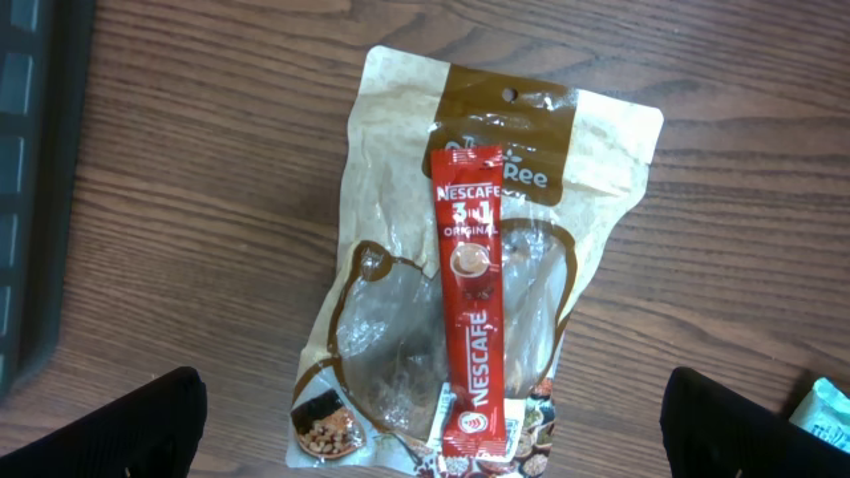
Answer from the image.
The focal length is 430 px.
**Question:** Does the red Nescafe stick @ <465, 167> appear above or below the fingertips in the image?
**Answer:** above

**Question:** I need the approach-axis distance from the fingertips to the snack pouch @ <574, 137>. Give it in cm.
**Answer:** ~14.7cm

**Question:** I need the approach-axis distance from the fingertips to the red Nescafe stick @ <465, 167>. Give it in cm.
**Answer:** ~12.4cm

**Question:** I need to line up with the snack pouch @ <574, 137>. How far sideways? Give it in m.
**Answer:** right: 0.075m

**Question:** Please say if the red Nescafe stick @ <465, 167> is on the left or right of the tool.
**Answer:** right

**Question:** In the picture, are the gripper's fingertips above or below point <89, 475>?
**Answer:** above

